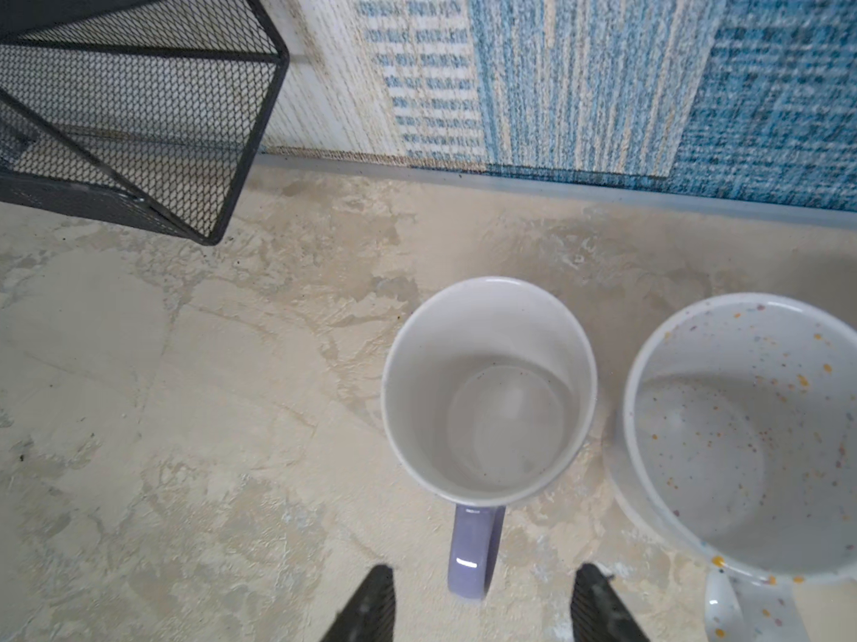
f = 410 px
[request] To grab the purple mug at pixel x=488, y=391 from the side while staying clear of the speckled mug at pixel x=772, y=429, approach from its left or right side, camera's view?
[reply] Left
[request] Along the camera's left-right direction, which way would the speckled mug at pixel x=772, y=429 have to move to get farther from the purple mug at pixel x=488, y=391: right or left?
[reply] Right
